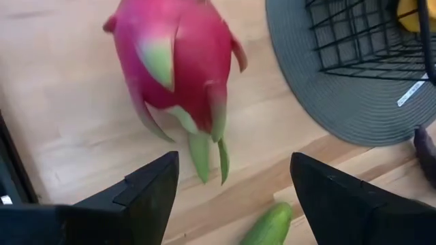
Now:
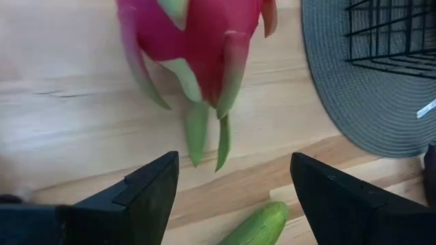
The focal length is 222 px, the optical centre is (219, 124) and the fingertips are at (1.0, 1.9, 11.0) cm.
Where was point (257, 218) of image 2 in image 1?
[265, 219]
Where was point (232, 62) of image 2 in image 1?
[215, 103]
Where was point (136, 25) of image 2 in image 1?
[140, 88]
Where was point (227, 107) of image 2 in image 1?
[219, 133]
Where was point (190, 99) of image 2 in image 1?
[190, 132]
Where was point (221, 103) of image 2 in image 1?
[214, 131]
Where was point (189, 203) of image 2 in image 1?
[204, 215]
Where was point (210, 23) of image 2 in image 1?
[192, 80]
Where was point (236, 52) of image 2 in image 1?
[217, 95]
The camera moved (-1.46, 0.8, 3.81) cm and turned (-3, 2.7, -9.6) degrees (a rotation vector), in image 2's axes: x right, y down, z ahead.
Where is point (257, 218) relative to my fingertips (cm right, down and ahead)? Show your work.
Same point in image 1: (265, 219)
Lens distortion: small
With the camera's turn undone = (265, 219) rotated by (3, -2.7, 9.6) degrees = (238, 210)
Disparity in x = 238 − 257 = -19 px
Pixels from centre = 238 − 219 = 19 px
Depth = (focal length × move right − pixels from centre × move ahead) / disparity = (222 × (-1.46) − 19 × 3.81) / (-19) = (-324.12 − 72.39) / (-19) = -396.51 / (-19) = 20.9 cm
Right of the camera = (x − centre x) × depth / focal length = (257 − 219) × 20.9 / 222 = 3.6 cm
Down from the camera = (y − centre y) × depth / focal length = (218 − 124) × 20.9 / 222 = 8.8 cm
From the fingertips = (right, down, depth) − fingertips = (3.6, 8.8, 20.9) − (1.0, 1.9, 11.0) = (2.6, 6.9, 9.9) cm
If I closed now, would that point be between the fingertips? no
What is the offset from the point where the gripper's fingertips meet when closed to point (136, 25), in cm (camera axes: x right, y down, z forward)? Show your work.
Same point in image 1: (140, 88)
Lens distortion: small
With the camera's turn undone = (140, 88) rotated by (3, -2.7, 9.6) degrees = (135, 61)
Disparity in y = 61 − 25 = 36 px
Pixels from centre = 61 − 124 = -63 px
Depth = (focal length × move down − pixels from centre × move ahead) / disparity = (222 × 0.8 − (-63) × 3.81) / 36 = (177.6 − (-240.03)) / 36 = 417.63 / 36 = 11.6 cm
Right of the camera = (x − centre x) × depth / focal length = (136 − 219) × 11.6 / 222 = -4.3 cm
Down from the camera = (y − centre y) × depth / focal length = (25 − 124) × 11.6 / 222 = -5.2 cm
From the fingertips = (right, down, depth) − fingertips = (-4.3, -5.2, 11.6) − (1.0, 1.9, 11.0) = (-5.3, -7.1, 0.6) cm
If I closed now, would that point be between the fingertips? no
